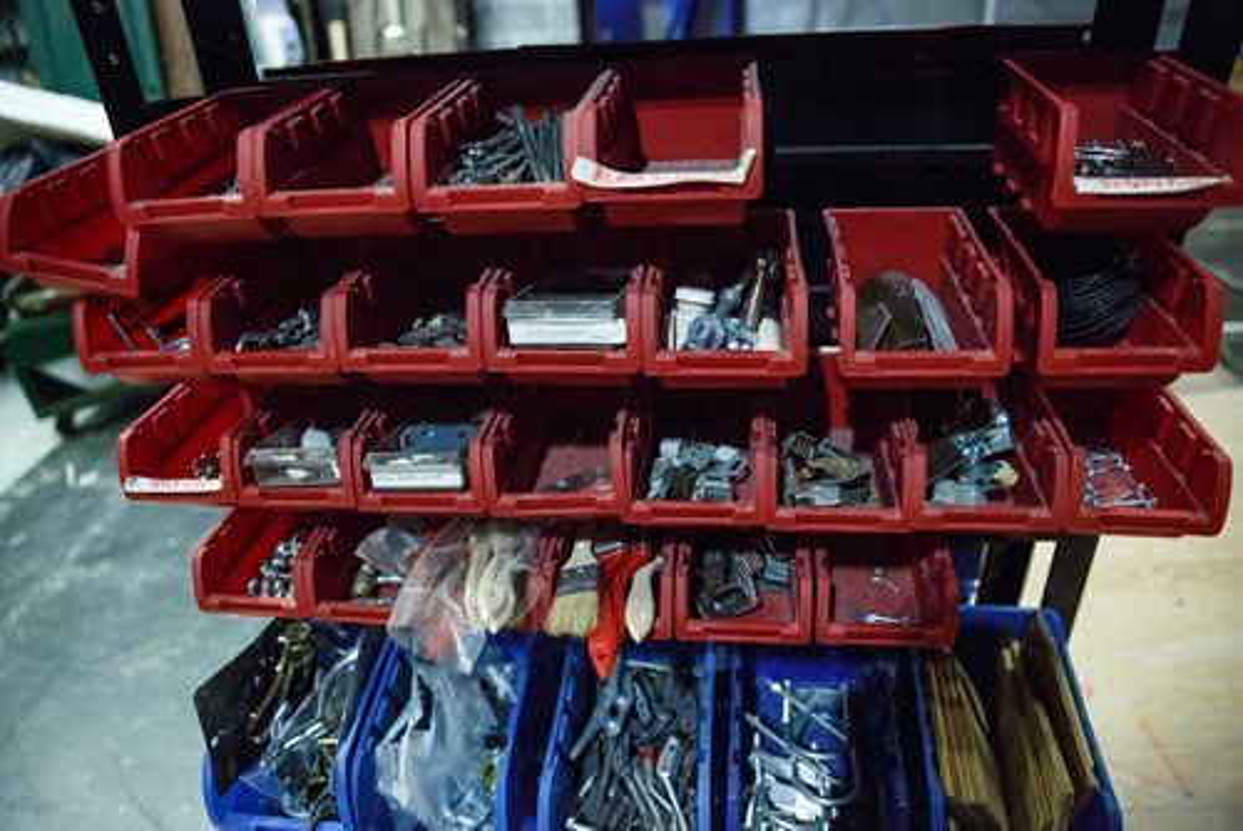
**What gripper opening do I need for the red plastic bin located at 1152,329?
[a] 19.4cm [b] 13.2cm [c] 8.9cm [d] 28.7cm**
c

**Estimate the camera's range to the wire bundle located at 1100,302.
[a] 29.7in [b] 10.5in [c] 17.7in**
a

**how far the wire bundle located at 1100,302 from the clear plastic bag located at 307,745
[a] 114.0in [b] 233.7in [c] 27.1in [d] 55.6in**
c

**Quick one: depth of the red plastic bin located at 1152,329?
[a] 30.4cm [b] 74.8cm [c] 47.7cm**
b

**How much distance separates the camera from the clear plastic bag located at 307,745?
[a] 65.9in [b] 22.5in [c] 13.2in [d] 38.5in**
d

